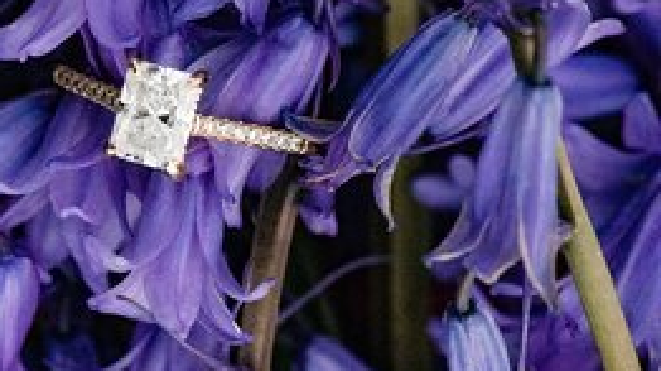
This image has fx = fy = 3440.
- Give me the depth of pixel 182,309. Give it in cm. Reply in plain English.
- The camera is 26.8 cm from pixel 182,309.
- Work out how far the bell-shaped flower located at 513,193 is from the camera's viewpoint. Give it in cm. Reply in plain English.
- I'd say 25.1 cm.
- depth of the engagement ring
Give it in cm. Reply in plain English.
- Looks like 26.5 cm.
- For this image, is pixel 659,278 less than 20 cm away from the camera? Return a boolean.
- false
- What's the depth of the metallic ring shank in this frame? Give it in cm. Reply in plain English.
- The camera is 26.5 cm from the metallic ring shank.
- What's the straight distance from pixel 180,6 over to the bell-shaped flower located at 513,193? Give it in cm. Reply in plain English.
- Estimated: 3.2 cm.
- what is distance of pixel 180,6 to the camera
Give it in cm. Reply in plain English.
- Maybe 26.6 cm.
